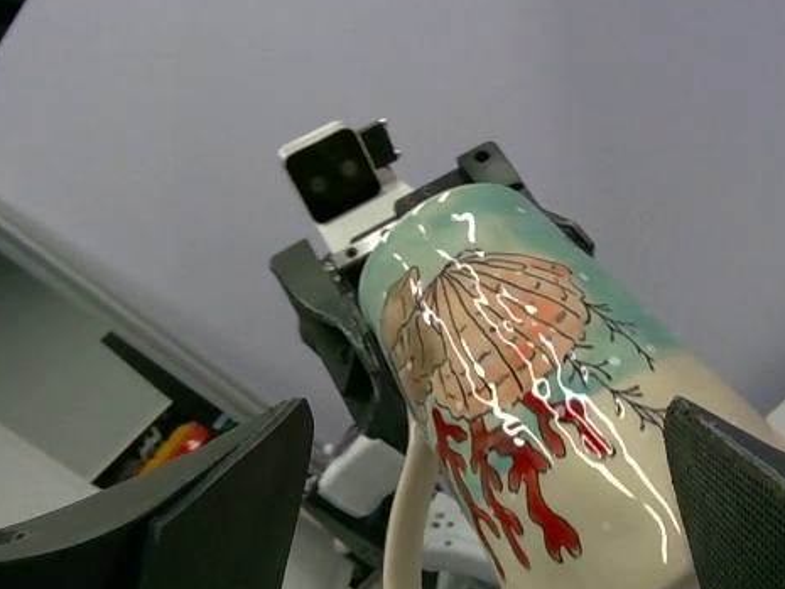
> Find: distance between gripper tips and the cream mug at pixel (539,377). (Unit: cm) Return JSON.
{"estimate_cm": 2.9}
